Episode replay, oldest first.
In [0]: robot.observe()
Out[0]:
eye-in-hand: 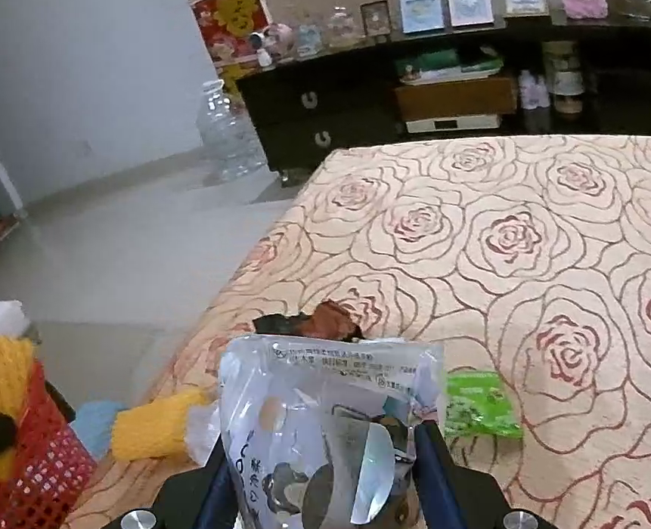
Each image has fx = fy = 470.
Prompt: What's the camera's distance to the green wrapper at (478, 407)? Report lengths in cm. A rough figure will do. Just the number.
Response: 25

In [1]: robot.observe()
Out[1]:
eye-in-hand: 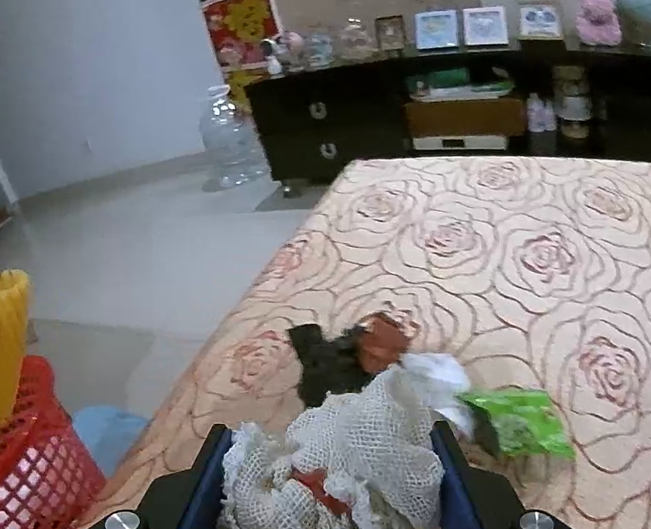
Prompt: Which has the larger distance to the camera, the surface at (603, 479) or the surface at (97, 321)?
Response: surface at (97, 321)

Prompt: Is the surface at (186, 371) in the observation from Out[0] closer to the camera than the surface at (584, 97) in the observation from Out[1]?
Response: yes

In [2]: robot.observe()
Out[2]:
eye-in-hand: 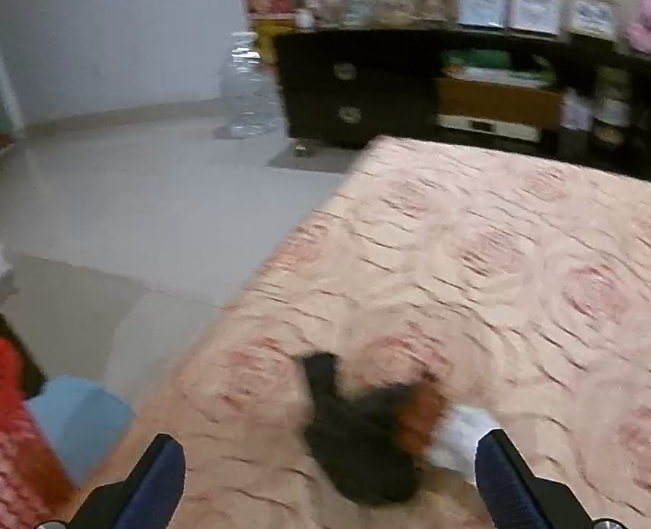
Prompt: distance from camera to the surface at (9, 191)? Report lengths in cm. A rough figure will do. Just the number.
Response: 208

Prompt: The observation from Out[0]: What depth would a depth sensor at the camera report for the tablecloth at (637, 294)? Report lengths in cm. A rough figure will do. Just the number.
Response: 29

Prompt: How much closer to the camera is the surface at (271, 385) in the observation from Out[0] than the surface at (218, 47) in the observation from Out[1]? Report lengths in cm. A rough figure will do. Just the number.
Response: 176

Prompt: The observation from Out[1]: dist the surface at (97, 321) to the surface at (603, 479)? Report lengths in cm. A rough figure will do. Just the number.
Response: 142

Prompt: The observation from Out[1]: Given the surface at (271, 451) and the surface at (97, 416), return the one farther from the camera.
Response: surface at (97, 416)

